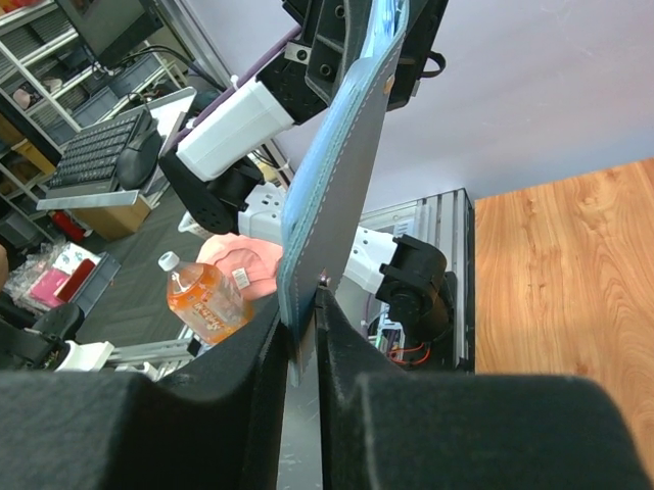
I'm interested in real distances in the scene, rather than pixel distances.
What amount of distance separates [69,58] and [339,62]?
4.634 meters

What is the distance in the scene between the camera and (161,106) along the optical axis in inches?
26.58

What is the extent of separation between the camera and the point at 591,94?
0.640 m

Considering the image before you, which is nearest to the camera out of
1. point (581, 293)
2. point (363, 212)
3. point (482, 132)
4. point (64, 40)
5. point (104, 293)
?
point (581, 293)

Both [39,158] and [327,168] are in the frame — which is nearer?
[327,168]

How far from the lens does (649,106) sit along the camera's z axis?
630mm

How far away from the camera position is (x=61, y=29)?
12.799 feet

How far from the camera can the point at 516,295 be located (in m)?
0.588

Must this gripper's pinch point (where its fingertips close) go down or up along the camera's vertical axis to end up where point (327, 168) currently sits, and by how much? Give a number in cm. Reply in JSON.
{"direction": "up", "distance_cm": 4.0}

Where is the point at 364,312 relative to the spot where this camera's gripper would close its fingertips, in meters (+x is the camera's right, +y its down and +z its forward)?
(0.066, 0.089, 0.548)

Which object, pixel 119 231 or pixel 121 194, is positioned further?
pixel 119 231

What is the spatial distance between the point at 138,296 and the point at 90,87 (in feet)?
7.233

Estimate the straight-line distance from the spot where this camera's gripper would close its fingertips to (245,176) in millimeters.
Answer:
420

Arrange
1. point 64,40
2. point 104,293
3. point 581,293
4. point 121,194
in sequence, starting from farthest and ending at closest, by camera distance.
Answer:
point 64,40
point 104,293
point 121,194
point 581,293

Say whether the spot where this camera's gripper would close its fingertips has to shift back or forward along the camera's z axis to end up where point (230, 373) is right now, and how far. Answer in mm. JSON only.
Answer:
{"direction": "back", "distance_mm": 71}

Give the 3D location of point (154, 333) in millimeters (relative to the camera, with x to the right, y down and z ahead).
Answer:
(-988, 506, 2502)

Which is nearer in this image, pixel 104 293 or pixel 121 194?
pixel 121 194

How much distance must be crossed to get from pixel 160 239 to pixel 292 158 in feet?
9.767

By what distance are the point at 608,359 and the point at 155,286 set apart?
2.869 m

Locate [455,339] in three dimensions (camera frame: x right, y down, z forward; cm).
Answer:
(16.8, 12.4, 58.0)

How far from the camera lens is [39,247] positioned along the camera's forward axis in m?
3.659

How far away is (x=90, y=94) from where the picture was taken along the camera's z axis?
392.6 centimetres

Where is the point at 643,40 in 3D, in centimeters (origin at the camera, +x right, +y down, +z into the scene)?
(41.9, -27.1, 57.9)

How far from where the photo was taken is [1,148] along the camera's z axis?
3.985 metres

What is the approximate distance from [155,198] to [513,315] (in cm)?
411.9

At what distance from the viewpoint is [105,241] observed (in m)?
4.182

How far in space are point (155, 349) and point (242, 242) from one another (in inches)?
11.03
